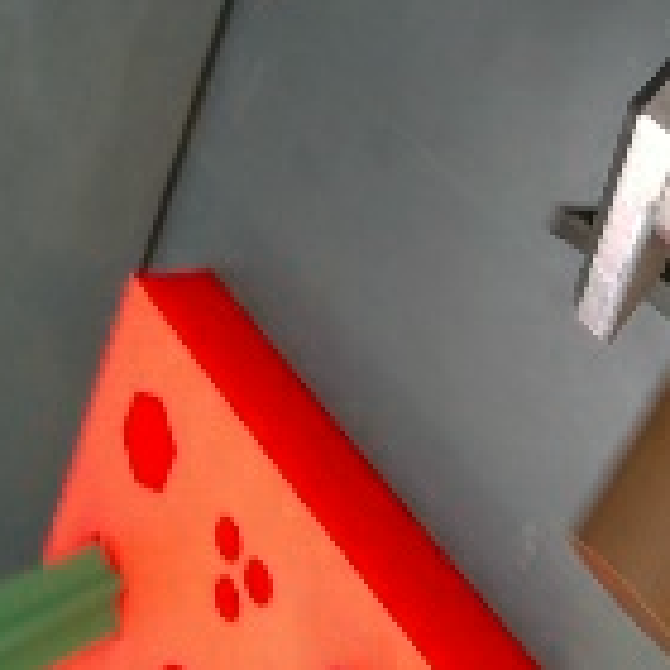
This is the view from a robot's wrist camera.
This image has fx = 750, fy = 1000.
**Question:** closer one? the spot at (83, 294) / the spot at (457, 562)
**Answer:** spot at (457, 562)

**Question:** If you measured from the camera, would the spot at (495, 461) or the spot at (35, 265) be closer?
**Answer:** spot at (495, 461)

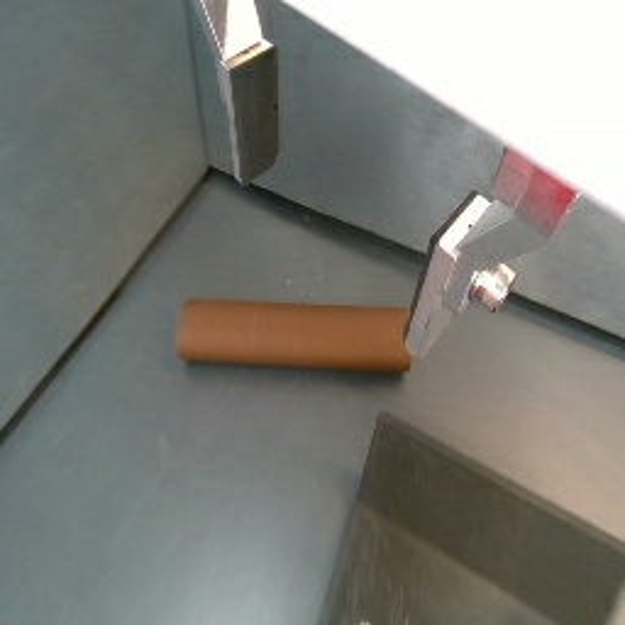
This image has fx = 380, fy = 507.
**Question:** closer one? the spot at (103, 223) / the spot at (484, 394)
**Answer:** spot at (484, 394)

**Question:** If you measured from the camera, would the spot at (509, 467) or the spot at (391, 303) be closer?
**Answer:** spot at (509, 467)

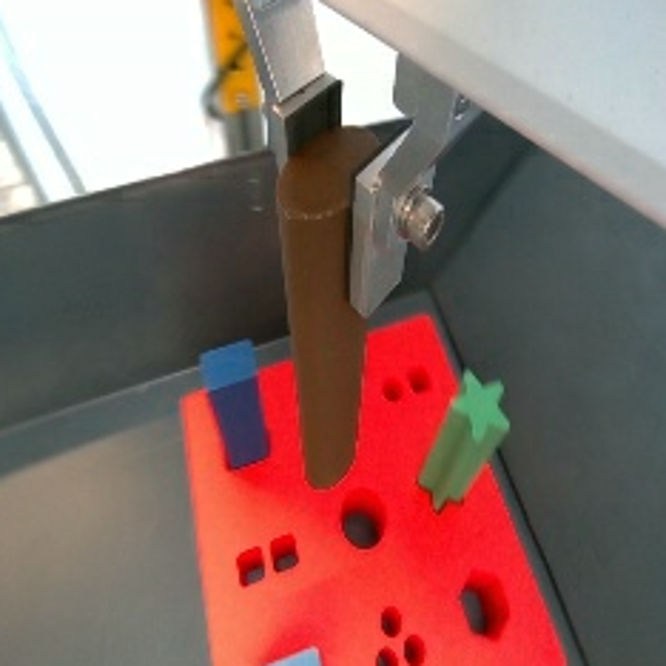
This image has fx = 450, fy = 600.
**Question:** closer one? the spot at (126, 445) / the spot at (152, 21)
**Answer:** spot at (152, 21)

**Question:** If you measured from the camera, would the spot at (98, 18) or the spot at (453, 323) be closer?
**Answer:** spot at (98, 18)

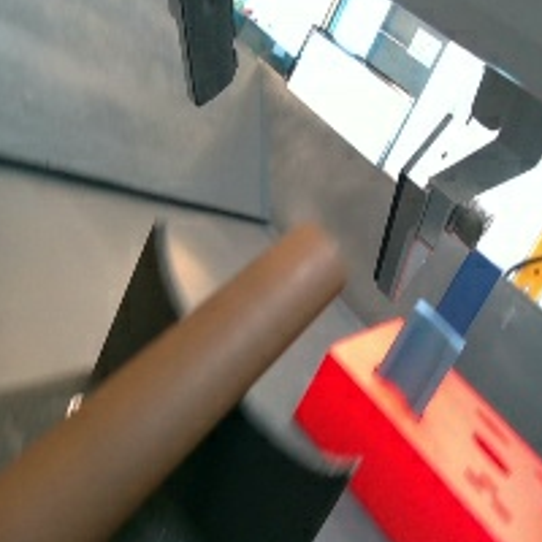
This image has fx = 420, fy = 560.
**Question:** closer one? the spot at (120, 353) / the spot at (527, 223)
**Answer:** spot at (120, 353)

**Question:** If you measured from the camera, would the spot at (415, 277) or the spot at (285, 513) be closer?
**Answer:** spot at (285, 513)

